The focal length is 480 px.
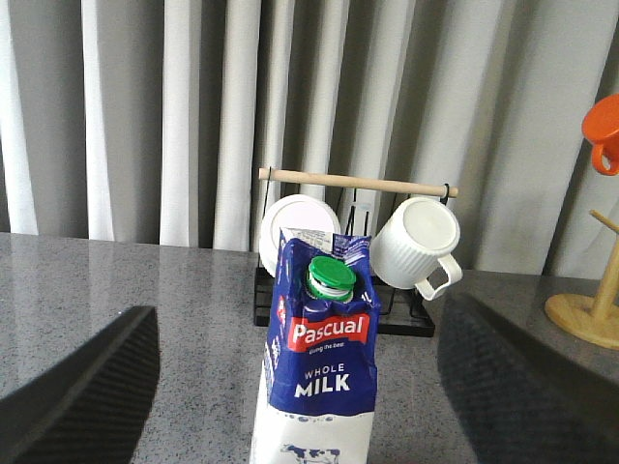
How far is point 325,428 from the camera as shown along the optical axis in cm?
29.4

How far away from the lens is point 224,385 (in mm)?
462

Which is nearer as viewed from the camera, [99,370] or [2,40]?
[99,370]

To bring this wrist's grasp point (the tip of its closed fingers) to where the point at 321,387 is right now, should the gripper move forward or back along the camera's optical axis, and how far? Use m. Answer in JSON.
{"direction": "forward", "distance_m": 0.172}

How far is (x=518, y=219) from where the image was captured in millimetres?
767

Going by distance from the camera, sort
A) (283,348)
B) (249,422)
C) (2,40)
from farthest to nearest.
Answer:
(2,40)
(249,422)
(283,348)

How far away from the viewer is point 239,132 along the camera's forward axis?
67.7 cm

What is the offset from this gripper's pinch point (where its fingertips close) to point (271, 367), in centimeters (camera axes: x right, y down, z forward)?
(-2.4, 6.5, 18.7)

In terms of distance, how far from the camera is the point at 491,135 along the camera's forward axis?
0.764m

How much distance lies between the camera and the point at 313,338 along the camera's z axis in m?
0.277

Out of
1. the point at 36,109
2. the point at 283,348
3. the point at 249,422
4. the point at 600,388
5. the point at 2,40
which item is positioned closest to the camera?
the point at 600,388

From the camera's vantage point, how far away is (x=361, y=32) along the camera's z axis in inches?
26.62

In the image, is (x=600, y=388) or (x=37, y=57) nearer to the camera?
(x=600, y=388)

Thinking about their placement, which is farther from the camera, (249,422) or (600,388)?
(249,422)

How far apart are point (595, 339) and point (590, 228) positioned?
8.80 inches

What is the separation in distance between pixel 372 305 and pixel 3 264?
21.85 inches

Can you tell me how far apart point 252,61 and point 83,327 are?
392mm

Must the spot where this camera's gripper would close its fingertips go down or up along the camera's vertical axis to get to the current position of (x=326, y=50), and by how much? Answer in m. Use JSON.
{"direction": "up", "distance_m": 0.254}

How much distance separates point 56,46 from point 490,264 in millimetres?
733

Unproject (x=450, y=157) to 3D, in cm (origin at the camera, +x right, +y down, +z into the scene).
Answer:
(21.0, -8.3, 71.6)

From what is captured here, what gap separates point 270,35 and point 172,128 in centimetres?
18.6

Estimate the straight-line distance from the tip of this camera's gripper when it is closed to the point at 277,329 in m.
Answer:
0.187

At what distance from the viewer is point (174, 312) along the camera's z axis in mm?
566

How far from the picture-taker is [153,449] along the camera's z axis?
385mm

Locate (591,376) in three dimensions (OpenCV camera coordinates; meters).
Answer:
(0.045, 0.026, 0.077)

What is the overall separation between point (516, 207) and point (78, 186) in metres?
0.684

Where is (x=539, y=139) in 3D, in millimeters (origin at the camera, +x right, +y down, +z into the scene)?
(346, -110, 726)
